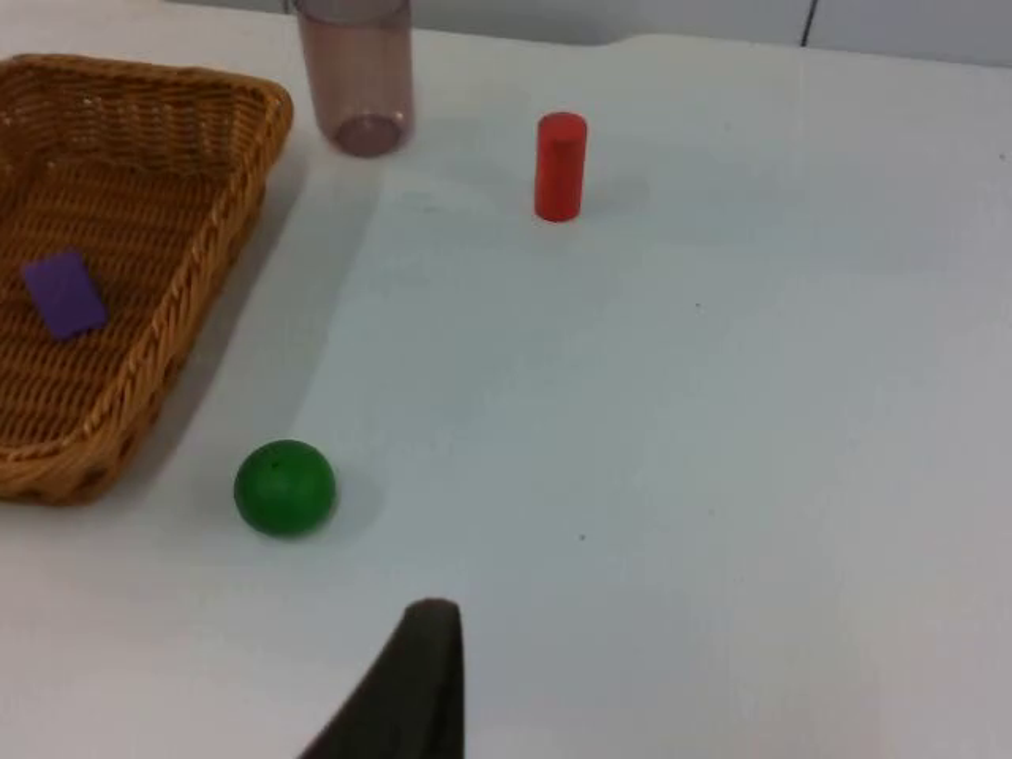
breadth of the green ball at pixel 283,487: 4.4 cm
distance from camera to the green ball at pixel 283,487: 41.9 cm
